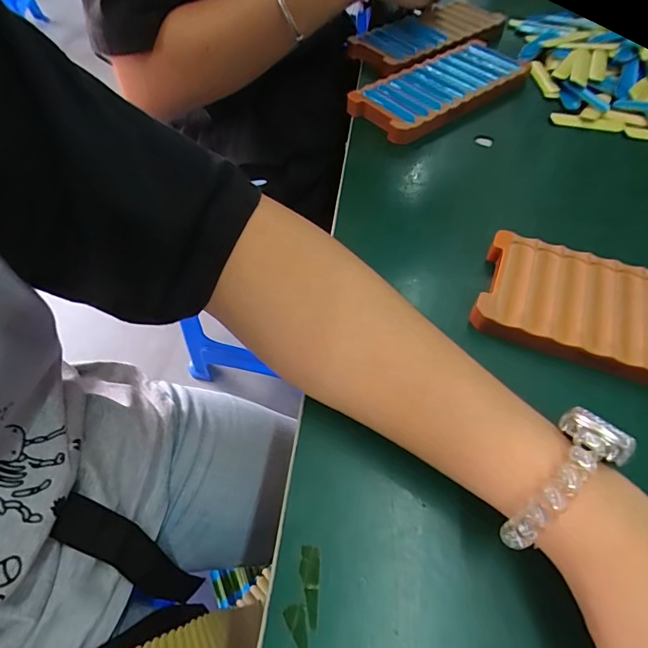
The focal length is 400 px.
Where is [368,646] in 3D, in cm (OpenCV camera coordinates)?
(1.8, 12.8, 15.9)

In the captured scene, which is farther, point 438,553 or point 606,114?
point 606,114

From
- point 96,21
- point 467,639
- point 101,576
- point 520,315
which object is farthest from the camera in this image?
point 96,21

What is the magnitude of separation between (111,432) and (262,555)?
20.9cm

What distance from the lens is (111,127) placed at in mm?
168

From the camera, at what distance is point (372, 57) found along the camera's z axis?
42.2 cm

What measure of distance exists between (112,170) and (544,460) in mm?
201

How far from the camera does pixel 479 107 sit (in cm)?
38.9

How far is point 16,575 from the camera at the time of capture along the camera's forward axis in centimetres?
23.7

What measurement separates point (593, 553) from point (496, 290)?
144mm

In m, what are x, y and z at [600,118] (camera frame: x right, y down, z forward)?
(0.252, -0.187, 0.364)

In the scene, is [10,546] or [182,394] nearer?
[10,546]

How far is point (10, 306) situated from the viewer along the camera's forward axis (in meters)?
0.221

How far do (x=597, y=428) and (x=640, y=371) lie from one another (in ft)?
0.331

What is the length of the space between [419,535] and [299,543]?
0.177 feet

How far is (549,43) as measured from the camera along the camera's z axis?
435 mm

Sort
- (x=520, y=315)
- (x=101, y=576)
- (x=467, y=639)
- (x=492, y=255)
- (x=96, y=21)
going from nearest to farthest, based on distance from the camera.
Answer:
(x=467, y=639) < (x=520, y=315) < (x=492, y=255) < (x=101, y=576) < (x=96, y=21)

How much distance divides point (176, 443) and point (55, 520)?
0.123 metres

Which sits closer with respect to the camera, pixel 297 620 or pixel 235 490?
pixel 297 620

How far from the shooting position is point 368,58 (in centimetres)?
42.7

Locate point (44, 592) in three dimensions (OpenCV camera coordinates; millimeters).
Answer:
(-188, 180, 268)

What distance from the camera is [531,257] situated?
0.837 ft

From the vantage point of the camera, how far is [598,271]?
25.0 cm
